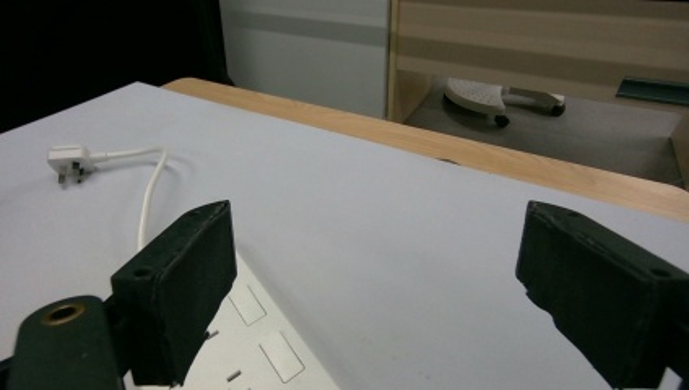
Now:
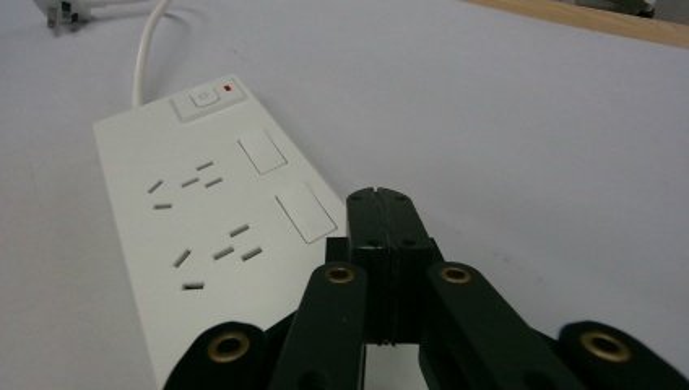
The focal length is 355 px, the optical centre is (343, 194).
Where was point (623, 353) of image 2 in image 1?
on the gripper
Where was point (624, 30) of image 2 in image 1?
[515, 165]
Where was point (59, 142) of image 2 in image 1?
[74, 295]
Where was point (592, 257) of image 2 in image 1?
[487, 370]
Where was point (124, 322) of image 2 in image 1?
out of view
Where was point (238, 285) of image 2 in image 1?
out of view
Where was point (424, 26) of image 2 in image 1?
[368, 171]
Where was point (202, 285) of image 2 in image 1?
out of view
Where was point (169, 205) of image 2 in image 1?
hidden
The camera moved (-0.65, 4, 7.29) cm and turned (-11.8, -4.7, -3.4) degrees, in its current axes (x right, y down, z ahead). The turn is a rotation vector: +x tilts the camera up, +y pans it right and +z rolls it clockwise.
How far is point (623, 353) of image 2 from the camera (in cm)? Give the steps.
Match in image 1: it moves with the camera, so can't triangulate
Depth by eye ≈ 5.4 cm
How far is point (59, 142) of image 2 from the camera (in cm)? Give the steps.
Match in image 1: (74, 295)
Lens distortion: small
Corrected for the turn = (74, 295) rotated by (11.8, 4.7, 3.4) degrees = (122, 202)
Parallax in x = 122 - 59 = 63 px
Pixels from centre = 122 - 343 = -221 px
Depth = (focal length · move right - pixels from centre · move ahead) / parallax = (355 · (-0.65) - (-221) · 7.29) / 63 = (-230.75 - (-1611.09)) / 63 = 1380.34 / 63 = 21.9 cm
